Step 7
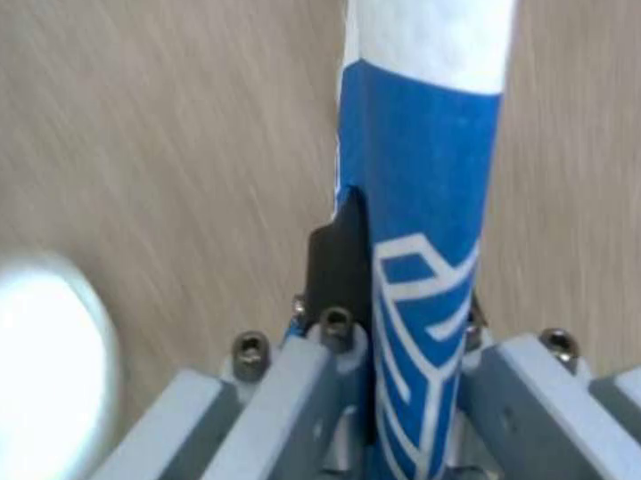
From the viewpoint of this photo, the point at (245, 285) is 277 millimetres away.
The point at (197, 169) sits 298 millimetres from the camera.
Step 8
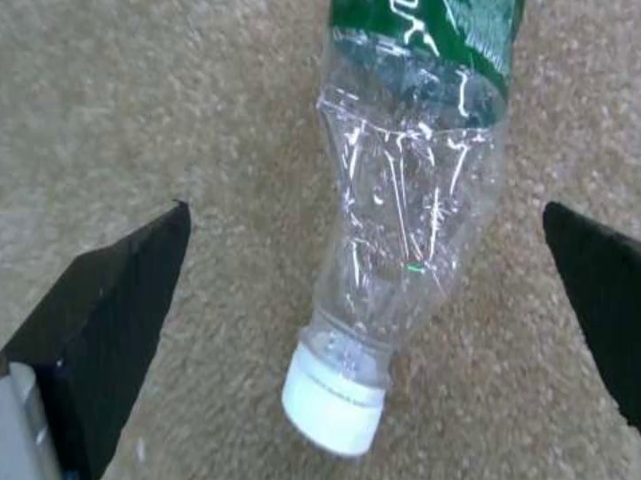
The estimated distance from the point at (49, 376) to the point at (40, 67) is 191 millimetres.
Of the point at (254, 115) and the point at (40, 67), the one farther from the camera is the point at (40, 67).
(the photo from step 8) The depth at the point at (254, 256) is 177 millimetres.
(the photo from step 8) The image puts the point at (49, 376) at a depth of 72 millimetres.
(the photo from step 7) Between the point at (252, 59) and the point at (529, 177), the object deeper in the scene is the point at (252, 59).
